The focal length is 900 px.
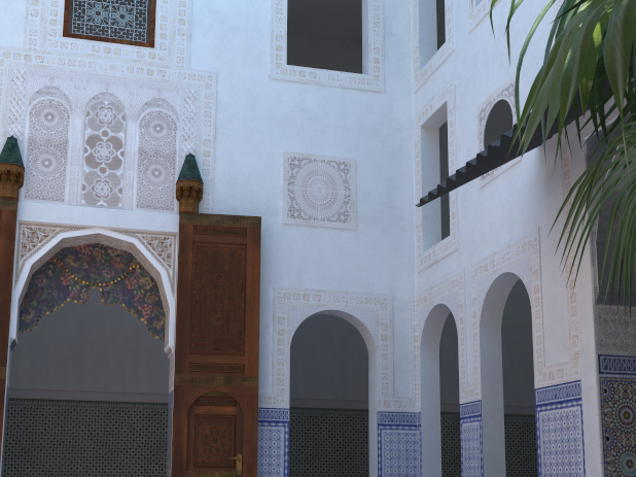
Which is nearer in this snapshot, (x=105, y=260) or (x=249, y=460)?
(x=249, y=460)

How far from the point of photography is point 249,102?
6737 millimetres

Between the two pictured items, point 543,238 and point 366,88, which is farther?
point 366,88

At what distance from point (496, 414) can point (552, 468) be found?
0.87 m

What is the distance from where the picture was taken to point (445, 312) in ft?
21.1

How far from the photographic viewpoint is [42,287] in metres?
6.24

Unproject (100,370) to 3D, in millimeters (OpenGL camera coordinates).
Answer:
(-2003, -1210, -8148)

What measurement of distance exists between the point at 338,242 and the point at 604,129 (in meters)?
3.47

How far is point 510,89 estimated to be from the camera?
5.53m

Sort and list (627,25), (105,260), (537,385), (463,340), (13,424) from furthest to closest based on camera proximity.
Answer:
1. (13,424)
2. (105,260)
3. (463,340)
4. (537,385)
5. (627,25)

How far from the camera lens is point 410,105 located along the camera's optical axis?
7.10 metres

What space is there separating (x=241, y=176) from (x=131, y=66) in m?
1.11

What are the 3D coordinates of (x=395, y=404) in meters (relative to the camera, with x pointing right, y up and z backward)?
(0.56, -1.19, -6.43)

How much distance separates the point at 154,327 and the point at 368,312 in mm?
1550

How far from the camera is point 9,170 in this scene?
599 cm

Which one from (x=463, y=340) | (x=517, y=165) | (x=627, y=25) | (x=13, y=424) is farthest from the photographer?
(x=13, y=424)

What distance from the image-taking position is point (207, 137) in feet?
21.5

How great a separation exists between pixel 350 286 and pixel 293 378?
91.8 inches

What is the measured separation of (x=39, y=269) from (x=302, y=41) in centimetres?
439

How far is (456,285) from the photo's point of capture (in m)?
6.02

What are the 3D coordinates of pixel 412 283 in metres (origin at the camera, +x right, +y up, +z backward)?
(0.70, -0.34, -6.72)

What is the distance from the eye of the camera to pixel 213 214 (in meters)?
6.33
